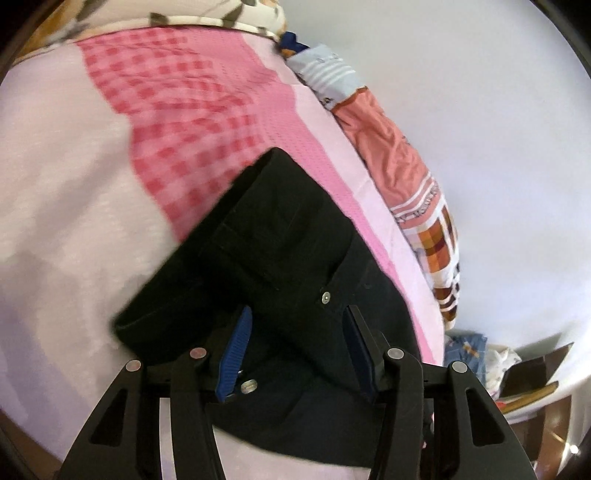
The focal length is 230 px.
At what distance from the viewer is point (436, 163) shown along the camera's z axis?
532 millimetres

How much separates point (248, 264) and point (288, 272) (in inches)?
1.16

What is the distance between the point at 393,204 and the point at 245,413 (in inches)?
21.16

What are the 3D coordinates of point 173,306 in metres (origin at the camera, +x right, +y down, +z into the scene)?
(-0.079, 0.038, 0.130)

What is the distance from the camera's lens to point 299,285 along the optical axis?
0.520ft

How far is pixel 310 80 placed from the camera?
390 mm

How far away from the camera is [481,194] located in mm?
516

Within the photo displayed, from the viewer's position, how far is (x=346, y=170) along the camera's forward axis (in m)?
0.422

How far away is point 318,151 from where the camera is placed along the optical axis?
1.183ft

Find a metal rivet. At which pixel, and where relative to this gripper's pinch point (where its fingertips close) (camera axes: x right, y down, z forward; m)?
(325, 296), offset (0.023, 0.002, 0.041)

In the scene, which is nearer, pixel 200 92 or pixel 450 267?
pixel 200 92

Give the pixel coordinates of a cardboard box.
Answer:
[536,369]

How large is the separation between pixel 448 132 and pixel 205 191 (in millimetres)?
608

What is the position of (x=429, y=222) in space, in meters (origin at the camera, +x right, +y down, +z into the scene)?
(0.353, -0.069, 0.526)

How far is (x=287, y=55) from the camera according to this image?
1.189 feet

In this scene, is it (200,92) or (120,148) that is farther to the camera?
(200,92)

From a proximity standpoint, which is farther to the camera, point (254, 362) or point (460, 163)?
point (460, 163)

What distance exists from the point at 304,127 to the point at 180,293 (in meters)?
0.336

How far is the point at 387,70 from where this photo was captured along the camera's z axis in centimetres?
40.6

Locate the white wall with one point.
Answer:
(499, 111)
